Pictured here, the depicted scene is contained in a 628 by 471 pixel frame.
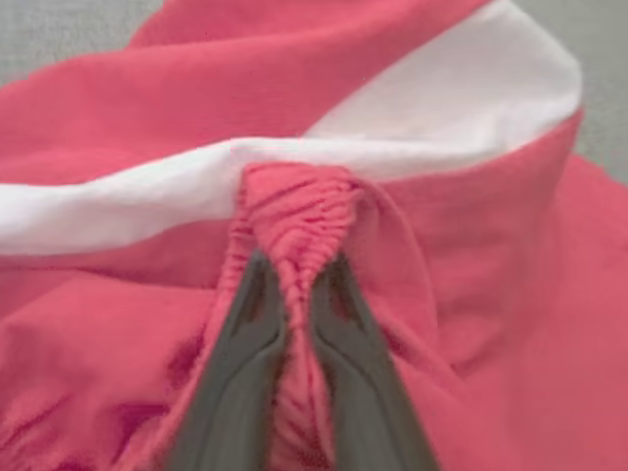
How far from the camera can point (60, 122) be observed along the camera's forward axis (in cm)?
12.3

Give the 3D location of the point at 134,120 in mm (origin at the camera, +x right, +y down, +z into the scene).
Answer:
(-45, -29, 125)

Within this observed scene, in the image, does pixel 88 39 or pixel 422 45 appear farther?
pixel 88 39

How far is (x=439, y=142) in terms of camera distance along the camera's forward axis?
0.369 ft

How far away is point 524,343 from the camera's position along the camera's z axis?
0.151m

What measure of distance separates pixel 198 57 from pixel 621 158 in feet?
0.586

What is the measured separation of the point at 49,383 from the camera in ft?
0.336

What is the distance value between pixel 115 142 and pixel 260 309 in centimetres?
6.7

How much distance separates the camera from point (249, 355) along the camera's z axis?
0.240ft

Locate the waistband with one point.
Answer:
(299, 204)

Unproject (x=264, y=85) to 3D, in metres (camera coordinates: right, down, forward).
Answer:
(-0.012, -0.035, 0.118)

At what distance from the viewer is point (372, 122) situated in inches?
4.62

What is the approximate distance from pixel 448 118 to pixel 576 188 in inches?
3.86

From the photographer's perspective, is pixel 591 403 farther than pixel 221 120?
Yes

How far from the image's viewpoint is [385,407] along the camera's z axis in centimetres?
6.7

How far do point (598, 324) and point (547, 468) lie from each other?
0.167 ft

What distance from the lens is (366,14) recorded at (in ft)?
0.371

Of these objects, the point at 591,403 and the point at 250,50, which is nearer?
the point at 250,50
